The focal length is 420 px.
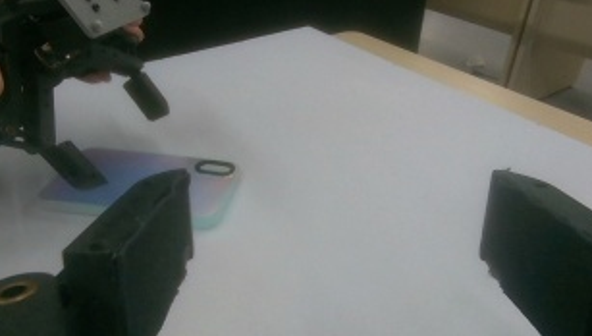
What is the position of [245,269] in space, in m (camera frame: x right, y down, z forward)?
(-0.032, 0.065, 0.270)

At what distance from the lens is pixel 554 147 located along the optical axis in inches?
15.03

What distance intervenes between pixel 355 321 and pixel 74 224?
0.21 m

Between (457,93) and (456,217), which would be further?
(457,93)

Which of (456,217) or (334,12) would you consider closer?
(456,217)

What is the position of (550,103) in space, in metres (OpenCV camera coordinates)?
(1.186, -0.301, 1.926)

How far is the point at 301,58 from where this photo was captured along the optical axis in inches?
22.17

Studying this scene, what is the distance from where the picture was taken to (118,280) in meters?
0.06

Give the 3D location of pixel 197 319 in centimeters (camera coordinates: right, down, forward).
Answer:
(-5.6, 8.7, 24.0)

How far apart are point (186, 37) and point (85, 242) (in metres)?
1.22

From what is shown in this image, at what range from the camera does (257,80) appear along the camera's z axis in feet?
1.67

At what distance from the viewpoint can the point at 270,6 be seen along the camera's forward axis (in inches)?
54.34

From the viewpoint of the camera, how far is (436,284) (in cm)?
25.7

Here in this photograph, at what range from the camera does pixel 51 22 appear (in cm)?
26.6

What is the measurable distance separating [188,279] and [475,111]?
338 mm

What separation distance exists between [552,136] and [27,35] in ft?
1.45

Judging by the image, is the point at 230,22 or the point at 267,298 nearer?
the point at 267,298

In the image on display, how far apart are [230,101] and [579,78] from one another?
233.1 centimetres

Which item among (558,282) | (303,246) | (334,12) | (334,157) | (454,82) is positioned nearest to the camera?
(558,282)

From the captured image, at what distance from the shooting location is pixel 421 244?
286mm

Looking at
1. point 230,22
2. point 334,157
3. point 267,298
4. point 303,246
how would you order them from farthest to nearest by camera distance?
point 230,22 > point 334,157 > point 303,246 > point 267,298

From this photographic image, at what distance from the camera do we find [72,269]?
6.3 cm

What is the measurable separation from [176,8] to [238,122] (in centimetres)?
84.9
